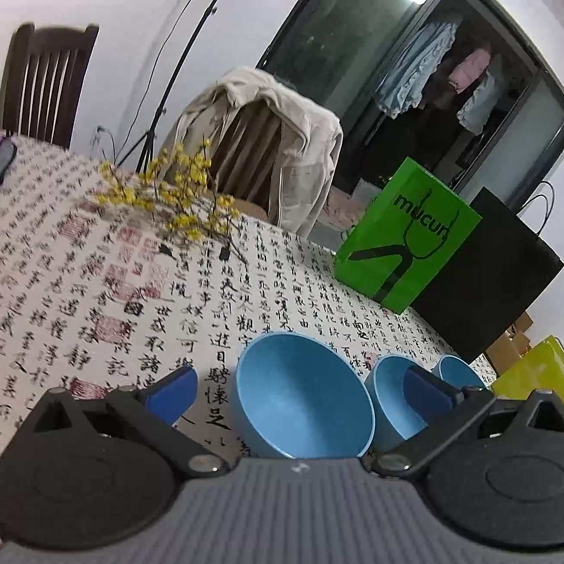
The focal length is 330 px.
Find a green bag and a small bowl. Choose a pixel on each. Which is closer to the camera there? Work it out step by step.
Green bag: pixel (416, 224), depth ~ 57.1 cm
Small bowl: pixel (450, 368), depth ~ 51.8 cm
Depths: 51.8 < 57.1
Answer: small bowl
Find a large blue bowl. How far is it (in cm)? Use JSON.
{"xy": [303, 404], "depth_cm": 36.1}
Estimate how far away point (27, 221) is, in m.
0.324
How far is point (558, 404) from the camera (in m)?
0.073
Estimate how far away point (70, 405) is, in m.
0.070
